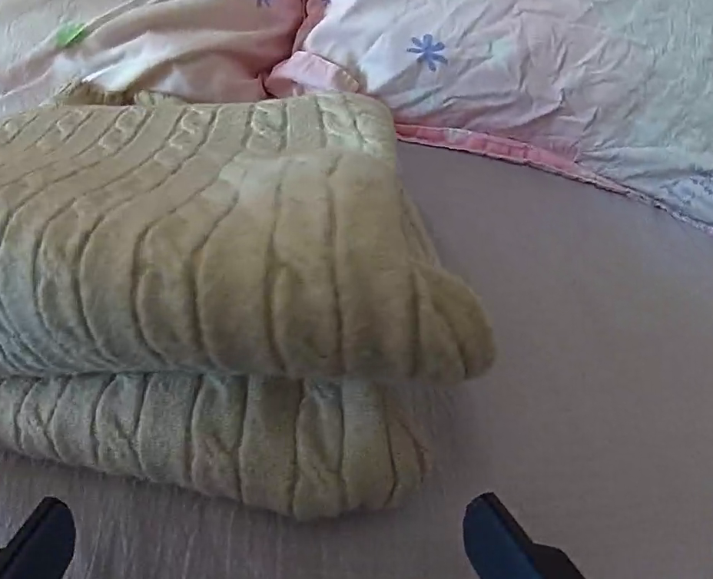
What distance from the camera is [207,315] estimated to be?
89 millimetres

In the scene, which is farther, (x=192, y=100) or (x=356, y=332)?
(x=192, y=100)

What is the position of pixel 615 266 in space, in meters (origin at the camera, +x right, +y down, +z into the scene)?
(0.156, -0.020, 0.255)

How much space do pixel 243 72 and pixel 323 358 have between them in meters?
0.275

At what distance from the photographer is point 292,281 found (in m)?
0.089

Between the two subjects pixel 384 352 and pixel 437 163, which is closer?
pixel 384 352

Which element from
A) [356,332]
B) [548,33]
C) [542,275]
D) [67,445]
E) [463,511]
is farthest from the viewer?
[548,33]

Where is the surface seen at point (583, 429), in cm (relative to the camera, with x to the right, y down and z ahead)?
(8.9, 4.9, 16.1)

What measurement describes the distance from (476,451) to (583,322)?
100 millimetres

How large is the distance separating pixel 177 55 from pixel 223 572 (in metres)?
0.290

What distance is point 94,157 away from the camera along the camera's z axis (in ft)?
0.458

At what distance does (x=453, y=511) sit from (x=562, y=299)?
0.427ft

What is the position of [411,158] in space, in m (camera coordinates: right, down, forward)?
(0.039, -0.088, 0.309)

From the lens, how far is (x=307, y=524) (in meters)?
0.120

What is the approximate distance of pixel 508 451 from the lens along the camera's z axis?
14.9 centimetres

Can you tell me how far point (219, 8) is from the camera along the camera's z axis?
274 mm

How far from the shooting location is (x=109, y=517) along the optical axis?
109mm

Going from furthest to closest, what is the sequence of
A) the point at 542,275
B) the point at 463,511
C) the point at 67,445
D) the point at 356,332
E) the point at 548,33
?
the point at 548,33, the point at 542,275, the point at 463,511, the point at 67,445, the point at 356,332

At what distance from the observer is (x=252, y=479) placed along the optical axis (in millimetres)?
111

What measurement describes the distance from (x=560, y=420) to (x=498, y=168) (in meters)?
0.211

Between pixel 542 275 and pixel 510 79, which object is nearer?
pixel 542 275

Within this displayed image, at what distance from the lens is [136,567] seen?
0.330 ft

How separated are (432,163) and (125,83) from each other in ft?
0.684
